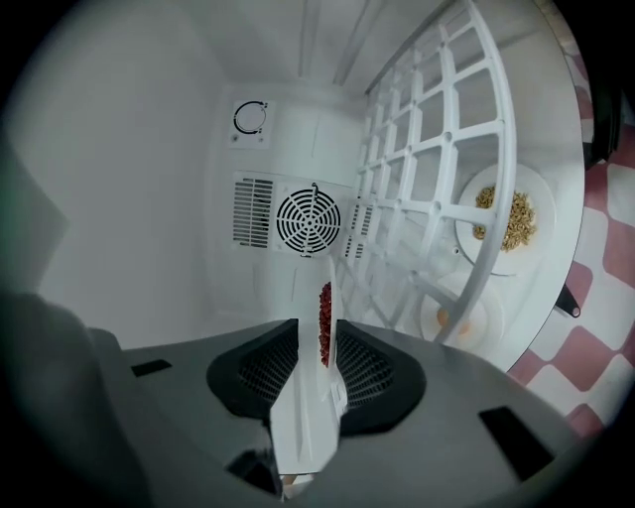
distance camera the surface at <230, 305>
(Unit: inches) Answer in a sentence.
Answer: It's 8 inches away.
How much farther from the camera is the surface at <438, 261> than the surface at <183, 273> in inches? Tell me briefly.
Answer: 4 inches more distance.
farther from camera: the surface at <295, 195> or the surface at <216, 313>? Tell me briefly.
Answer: the surface at <216, 313>
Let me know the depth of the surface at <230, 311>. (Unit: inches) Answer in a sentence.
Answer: It's roughly 8 inches from the lens.
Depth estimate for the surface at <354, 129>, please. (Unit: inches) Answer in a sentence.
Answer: That's 6 inches.
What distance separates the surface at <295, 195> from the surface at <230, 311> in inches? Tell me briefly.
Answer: Estimated: 8 inches.
